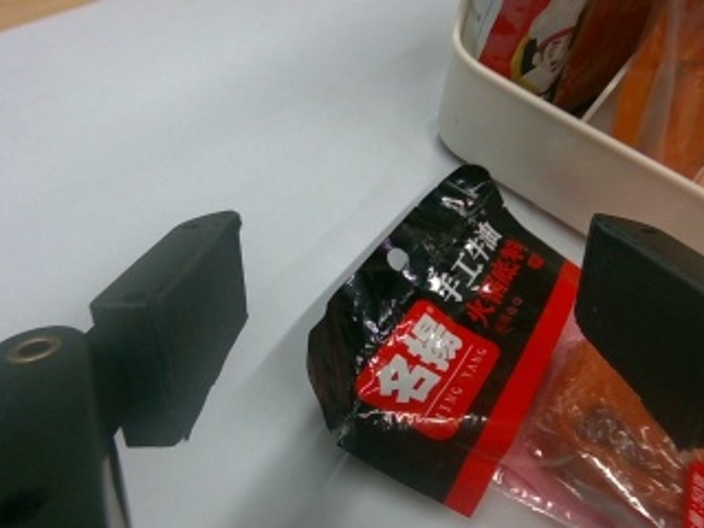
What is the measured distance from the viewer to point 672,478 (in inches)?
4.87

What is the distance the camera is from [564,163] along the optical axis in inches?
6.96

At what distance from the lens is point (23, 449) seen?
5.5cm

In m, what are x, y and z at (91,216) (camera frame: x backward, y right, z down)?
(-0.172, -0.091, -0.017)

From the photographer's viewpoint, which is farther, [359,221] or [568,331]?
[359,221]

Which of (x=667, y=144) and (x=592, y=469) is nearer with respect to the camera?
(x=592, y=469)

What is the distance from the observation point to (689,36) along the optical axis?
0.479 feet

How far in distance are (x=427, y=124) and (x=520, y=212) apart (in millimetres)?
66

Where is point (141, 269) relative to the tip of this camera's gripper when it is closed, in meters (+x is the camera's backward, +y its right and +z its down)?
(0.024, -0.047, 0.005)

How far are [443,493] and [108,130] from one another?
0.183m

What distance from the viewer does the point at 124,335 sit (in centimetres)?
7.4

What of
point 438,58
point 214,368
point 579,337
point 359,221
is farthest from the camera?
point 438,58

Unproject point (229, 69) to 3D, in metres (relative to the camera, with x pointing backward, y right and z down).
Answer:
(-0.235, -0.059, -0.095)

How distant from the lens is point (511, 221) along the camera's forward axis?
189mm

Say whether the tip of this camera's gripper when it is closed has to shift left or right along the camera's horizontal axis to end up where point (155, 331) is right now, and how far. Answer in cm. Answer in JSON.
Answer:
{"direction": "left", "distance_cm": 4.1}

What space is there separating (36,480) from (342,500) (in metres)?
0.094

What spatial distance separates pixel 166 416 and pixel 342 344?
6.3 centimetres

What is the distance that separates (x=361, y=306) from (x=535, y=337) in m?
0.058

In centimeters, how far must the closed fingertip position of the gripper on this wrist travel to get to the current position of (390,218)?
8.8

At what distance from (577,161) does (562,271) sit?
0.041m

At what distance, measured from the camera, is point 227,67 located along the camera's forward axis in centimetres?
23.6

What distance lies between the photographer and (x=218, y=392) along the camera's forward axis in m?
0.143

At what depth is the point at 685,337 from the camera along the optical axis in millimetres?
74

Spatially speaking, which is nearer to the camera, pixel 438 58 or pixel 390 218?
pixel 390 218

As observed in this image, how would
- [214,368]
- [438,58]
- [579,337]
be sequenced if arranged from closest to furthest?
[214,368], [579,337], [438,58]

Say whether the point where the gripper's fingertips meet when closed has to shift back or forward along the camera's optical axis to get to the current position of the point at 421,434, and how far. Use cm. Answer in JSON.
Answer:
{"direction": "forward", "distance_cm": 2.1}

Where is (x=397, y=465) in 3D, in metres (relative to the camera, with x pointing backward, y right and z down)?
(-0.128, 0.012, 0.054)
